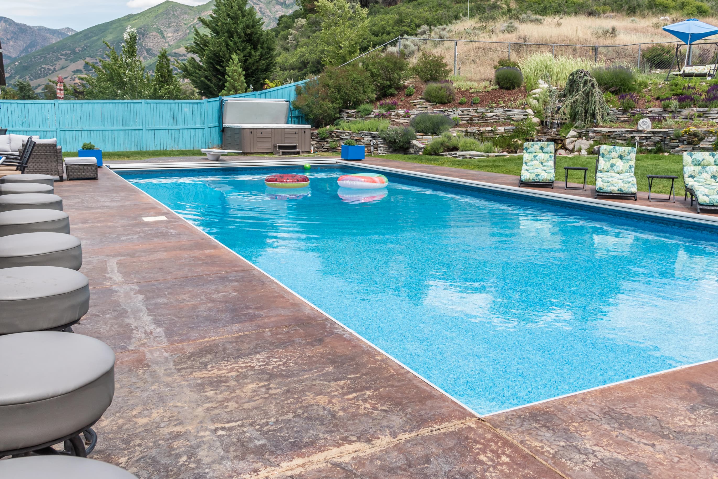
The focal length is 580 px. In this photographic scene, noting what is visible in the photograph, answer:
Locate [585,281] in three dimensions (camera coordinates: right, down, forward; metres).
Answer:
(2.24, 0.42, 5.69)

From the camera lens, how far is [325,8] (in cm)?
3155

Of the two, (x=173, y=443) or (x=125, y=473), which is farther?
(x=173, y=443)

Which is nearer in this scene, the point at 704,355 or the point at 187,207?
the point at 704,355

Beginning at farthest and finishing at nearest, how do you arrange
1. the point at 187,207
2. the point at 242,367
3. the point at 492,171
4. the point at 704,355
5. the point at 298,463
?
the point at 492,171, the point at 187,207, the point at 704,355, the point at 242,367, the point at 298,463

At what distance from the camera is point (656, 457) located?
88.6 inches

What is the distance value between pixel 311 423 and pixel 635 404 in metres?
1.52

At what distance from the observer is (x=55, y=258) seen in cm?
240

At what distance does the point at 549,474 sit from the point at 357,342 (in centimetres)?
140

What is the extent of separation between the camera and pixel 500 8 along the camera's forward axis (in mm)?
32570

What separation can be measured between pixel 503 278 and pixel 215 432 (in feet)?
13.1

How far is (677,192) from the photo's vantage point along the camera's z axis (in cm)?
982

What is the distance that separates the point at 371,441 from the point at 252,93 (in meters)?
18.7

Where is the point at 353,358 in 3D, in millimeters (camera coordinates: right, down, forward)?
(-28, 622, 3050)

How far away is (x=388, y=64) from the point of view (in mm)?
18794

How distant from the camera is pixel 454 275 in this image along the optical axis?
19.2 feet

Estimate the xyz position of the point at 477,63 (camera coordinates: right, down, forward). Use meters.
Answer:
(4.09, -6.08, 19.60)

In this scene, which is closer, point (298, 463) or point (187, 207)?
point (298, 463)

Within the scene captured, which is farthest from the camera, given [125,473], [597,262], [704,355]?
[597,262]

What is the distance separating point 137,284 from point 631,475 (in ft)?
11.3

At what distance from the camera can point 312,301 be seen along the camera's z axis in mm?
5232

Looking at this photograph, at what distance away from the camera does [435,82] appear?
1873cm

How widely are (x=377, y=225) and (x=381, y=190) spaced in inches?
137
